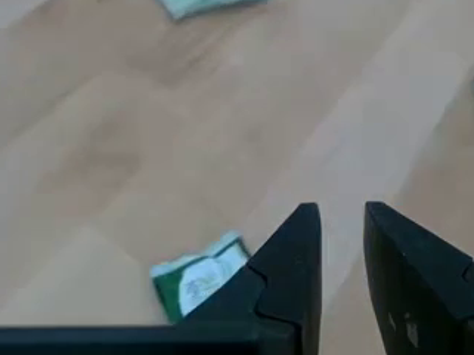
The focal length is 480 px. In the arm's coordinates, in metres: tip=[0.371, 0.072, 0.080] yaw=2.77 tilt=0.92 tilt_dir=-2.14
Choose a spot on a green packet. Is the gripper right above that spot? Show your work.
Green packet: pixel (191, 277)
Where the gripper would land: (266, 300)
Gap right in the image ~ -0.029 m
Gap up in the image ~ 0.007 m
Image right, in the arm's axes = (cos(yaw), sin(yaw)) = (cos(2.77), sin(2.77)) = (-0.932, 0.363)
Image up, in the arm's axes = (-sin(yaw), cos(yaw)) = (-0.363, -0.932)
Move = gap right * image right + gap up * image up = -0.029 * (-0.932, 0.363) + 0.007 * (-0.363, -0.932) = (0.024, -0.017) m
Goal = tip + move = (0.371, 0.072) + (0.024, -0.017) = (0.395, 0.055) m
Length of the move = sqrt(0.024**2 + (-0.017)**2) = 0.029 m
Lined up (within 0.02 m)? 0.029 >= 0.02, so no
